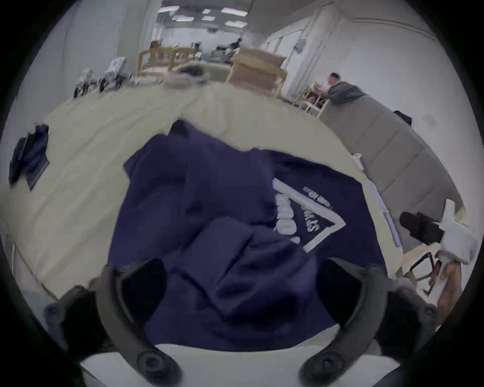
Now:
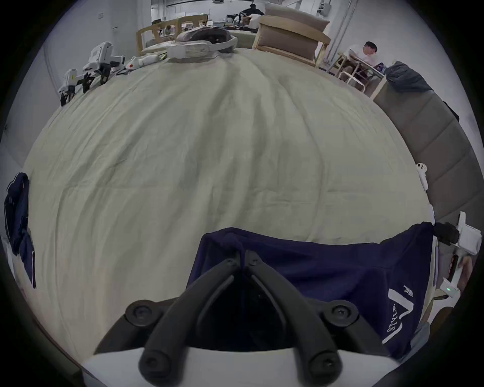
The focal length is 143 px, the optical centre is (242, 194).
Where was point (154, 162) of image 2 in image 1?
[154, 120]
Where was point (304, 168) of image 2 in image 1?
[218, 126]
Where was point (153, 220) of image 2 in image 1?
[151, 133]
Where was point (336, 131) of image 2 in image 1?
[249, 119]
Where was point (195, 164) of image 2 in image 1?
[171, 121]
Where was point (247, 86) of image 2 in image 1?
[203, 101]
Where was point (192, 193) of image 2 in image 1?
[169, 128]
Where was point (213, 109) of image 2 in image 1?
[182, 108]
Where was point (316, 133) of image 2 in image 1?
[232, 118]
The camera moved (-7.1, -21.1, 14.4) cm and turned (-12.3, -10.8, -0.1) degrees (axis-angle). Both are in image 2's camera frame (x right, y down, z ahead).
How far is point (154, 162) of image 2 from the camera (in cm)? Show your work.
Same point in image 1: (154, 120)
Lens distortion: too large to triangulate
Estimated depth ≈ 13.1 cm
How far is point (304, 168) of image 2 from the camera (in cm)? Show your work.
Same point in image 1: (218, 126)
Lens distortion: too large to triangulate
Estimated depth ≈ 15.4 cm
